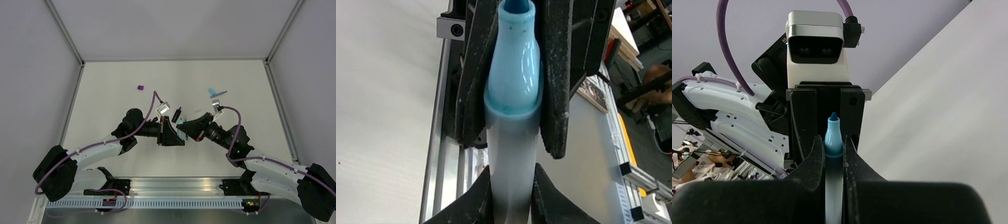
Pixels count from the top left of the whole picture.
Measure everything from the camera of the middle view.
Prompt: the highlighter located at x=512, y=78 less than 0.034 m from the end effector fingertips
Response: No

